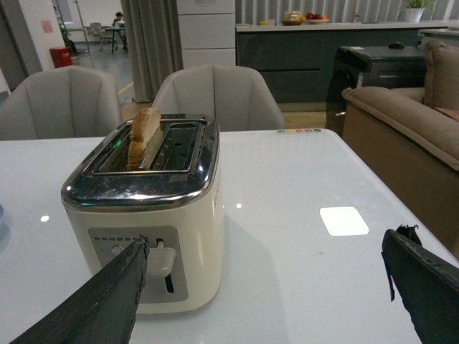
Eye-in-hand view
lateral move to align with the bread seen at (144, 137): 4.3 inches left
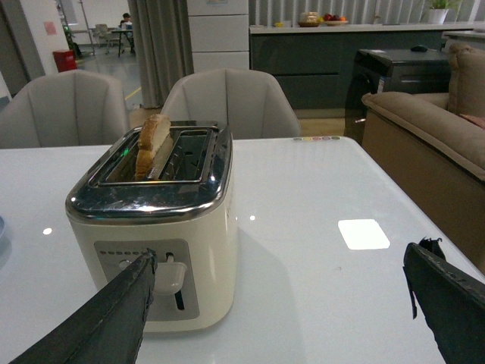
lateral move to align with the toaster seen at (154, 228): 3.3 inches left
